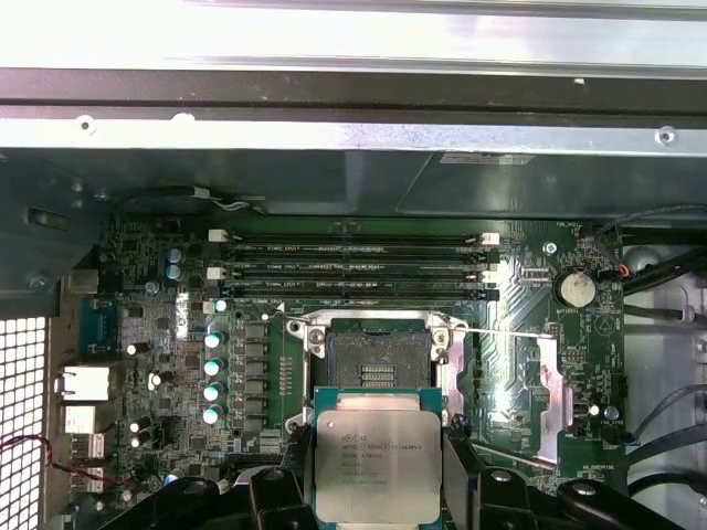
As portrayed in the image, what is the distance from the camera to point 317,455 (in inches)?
5.94

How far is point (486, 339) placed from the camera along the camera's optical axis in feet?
0.824

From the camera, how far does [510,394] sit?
25.0cm

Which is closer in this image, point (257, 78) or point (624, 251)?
point (257, 78)

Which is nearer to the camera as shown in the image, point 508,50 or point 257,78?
point 257,78

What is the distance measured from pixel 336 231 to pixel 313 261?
2.2cm

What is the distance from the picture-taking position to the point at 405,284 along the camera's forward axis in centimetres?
25.0

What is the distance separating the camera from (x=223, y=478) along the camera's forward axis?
24.2 centimetres

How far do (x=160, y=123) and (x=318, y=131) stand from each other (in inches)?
1.46

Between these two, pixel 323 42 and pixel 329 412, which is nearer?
pixel 329 412

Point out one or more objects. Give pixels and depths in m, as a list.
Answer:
- cpu (377, 469): 0.149 m
- glossy green motherboard (155, 331): 0.249 m

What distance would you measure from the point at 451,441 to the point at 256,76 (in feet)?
0.391

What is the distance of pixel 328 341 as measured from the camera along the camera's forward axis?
246mm

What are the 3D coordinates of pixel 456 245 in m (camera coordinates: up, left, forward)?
(0.014, -0.060, 0.249)

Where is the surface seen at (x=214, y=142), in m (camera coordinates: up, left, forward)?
(0.030, 0.032, 0.102)

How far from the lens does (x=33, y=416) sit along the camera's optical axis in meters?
0.202

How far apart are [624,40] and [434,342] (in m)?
0.232

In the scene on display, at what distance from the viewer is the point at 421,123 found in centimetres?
10.2
